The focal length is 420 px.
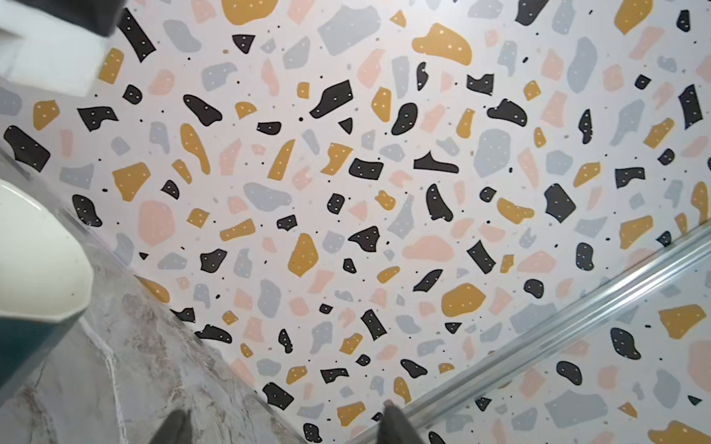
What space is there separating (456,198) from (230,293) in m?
0.345

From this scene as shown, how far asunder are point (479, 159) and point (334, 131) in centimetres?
20.1

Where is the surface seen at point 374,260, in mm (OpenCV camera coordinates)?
(21, 50, 631)

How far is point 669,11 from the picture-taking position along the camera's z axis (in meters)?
0.570

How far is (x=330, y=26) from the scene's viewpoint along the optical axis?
0.484 m

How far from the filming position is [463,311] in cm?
70.0

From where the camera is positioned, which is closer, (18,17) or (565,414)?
(18,17)

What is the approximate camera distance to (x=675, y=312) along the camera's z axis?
686mm

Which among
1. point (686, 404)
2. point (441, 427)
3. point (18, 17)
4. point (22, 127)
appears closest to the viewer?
point (18, 17)

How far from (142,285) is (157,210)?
109mm

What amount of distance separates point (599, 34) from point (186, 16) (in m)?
0.501

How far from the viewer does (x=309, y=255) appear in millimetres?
606

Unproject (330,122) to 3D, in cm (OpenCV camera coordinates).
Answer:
(-3.5, -11.9, 53.3)

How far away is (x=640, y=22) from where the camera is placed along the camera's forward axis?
568mm

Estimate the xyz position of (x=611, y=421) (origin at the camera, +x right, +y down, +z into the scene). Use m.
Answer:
(0.324, 0.239, 0.639)

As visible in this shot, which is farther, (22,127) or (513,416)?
(513,416)

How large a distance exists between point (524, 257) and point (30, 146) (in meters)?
0.692

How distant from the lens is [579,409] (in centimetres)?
66.6

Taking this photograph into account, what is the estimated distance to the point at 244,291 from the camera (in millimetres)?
608

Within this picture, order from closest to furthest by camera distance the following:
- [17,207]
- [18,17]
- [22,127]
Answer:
[18,17]
[17,207]
[22,127]

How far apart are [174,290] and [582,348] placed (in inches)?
24.07

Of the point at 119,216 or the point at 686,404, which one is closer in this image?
the point at 119,216

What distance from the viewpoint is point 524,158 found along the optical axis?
0.613 metres
